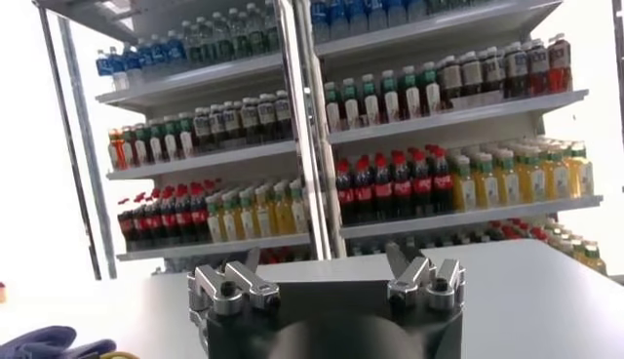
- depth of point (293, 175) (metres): 1.60
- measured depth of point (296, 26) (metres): 1.12
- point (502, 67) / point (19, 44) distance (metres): 2.80
